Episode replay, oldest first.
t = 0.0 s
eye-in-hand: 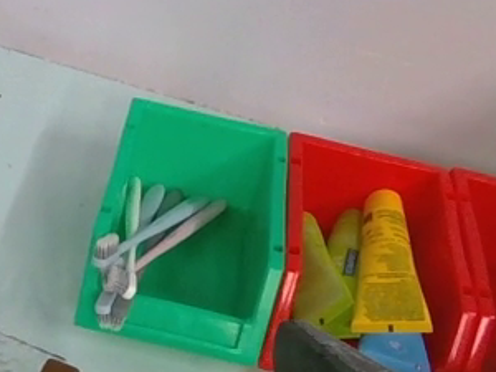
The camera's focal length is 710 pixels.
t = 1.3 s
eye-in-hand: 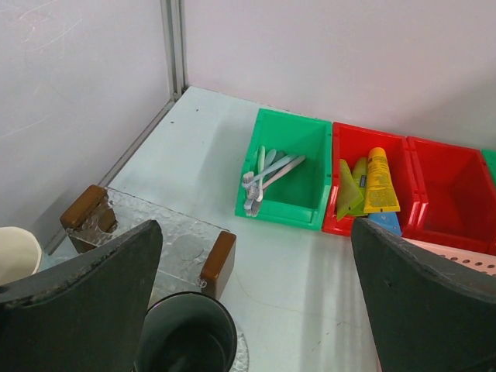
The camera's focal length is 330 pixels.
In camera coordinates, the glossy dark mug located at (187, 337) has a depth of 36.2 centimeters.
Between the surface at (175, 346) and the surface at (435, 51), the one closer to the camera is the surface at (175, 346).
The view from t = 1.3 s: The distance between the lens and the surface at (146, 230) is 13.2 centimeters.
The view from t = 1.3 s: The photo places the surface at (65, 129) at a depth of 45.9 centimeters.
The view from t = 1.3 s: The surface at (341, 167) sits 51.5 centimeters from the camera.
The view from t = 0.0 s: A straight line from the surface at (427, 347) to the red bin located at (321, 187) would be 14.4 centimeters long.
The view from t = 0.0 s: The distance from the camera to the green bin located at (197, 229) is 53.8 centimeters.
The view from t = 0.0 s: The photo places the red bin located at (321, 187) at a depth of 57.6 centimeters.
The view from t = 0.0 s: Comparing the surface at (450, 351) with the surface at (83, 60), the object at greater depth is the surface at (83, 60).
